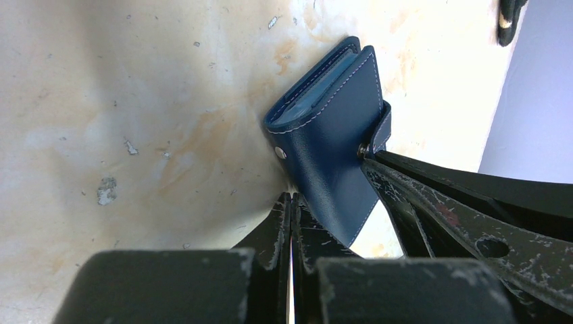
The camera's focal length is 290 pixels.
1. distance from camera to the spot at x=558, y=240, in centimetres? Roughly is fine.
About 9 cm.
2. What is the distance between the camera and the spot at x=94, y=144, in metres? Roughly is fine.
The camera is 0.08 m from the spot at x=94, y=144.
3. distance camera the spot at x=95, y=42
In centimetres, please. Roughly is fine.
8 cm or so.
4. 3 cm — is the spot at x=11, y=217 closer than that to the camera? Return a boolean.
false
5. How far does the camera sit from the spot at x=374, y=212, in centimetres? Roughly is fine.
Close to 24 cm.
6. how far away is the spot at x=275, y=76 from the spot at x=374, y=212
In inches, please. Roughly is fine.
I get 6 in.
